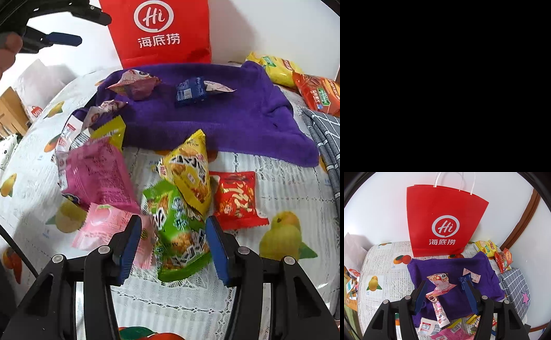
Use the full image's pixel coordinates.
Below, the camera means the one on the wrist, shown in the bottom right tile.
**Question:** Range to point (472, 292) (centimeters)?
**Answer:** 8.4

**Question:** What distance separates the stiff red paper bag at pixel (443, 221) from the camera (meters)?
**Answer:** 0.203

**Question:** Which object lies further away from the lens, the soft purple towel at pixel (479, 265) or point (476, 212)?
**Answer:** soft purple towel at pixel (479, 265)

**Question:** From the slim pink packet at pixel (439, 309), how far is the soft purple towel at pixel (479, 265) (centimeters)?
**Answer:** 26.7

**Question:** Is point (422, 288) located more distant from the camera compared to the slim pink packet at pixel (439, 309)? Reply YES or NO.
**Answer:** NO

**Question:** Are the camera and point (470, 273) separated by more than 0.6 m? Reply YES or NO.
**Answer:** NO

